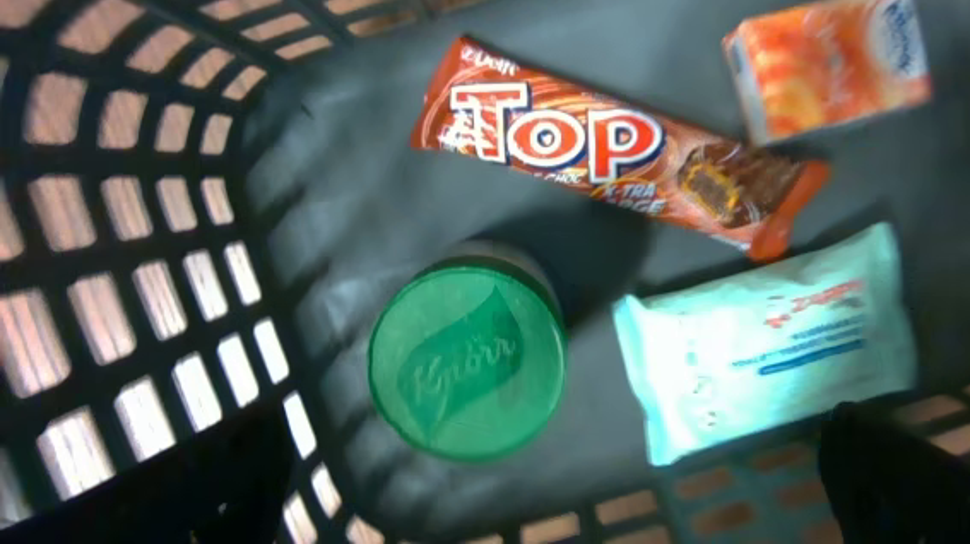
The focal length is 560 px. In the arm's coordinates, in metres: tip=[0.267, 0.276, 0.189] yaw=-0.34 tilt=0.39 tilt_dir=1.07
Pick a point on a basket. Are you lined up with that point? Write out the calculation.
Basket: at (226, 207)
Where the gripper would land: (531, 327)
Offset right in the image ~ -0.127 m
Offset up in the image ~ 0.036 m
Image right, in the arm's axes = (cos(yaw), sin(yaw)) = (cos(-0.34), sin(-0.34)) = (0.943, -0.333)
Image up, in the arm's axes = (-sin(yaw), cos(yaw)) = (0.333, 0.943)
Move = offset right * image right + offset up * image up = -0.127 * (0.943, -0.333) + 0.036 * (0.333, 0.943) = (-0.108, 0.076) m
Target = tip + move = (0.267, 0.276) + (-0.108, 0.076) = (0.159, 0.352) m
Length of the move = sqrt((-0.108)**2 + 0.076**2) = 0.132 m
Lined up (within 0.02 m)? 0.132 >= 0.02, so no
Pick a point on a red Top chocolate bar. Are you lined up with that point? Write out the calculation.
Red Top chocolate bar: at (507, 115)
Where the gripper would land: (531, 327)
Offset right in the image ~ -0.009 m
Offset up in the image ~ 0.075 m
Image right, in the arm's axes = (cos(yaw), sin(yaw)) = (cos(-0.34), sin(-0.34)) = (0.943, -0.333)
Image up, in the arm's axes = (-sin(yaw), cos(yaw)) = (0.333, 0.943)
Move = offset right * image right + offset up * image up = -0.009 * (0.943, -0.333) + 0.075 * (0.333, 0.943) = (0.016, 0.074) m
Target = tip + move = (0.267, 0.276) + (0.016, 0.074) = (0.283, 0.350) m
Length of the move = sqrt(0.016**2 + 0.074**2) = 0.076 m
Lined up (within 0.02 m)? 0.076 >= 0.02, so no
